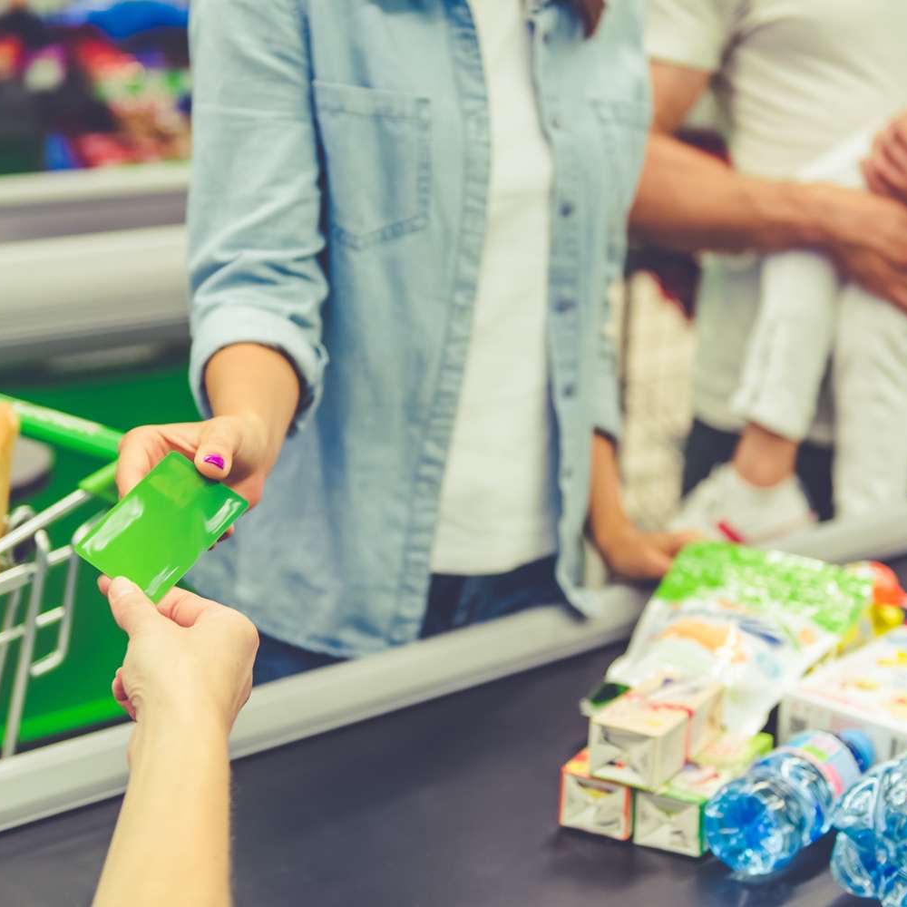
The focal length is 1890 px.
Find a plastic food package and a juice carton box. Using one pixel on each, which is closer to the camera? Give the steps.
Plastic food package: at (744, 625), depth ≈ 135.4 cm
Juice carton box: at (655, 729), depth ≈ 118.9 cm
Depths: 118.9 < 135.4
Answer: juice carton box
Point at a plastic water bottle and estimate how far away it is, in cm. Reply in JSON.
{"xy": [785, 801], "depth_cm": 118.8}
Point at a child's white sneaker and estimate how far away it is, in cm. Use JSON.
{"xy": [744, 508], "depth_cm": 221.7}
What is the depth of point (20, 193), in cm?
259.3
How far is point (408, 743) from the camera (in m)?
1.33
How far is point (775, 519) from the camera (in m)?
2.22
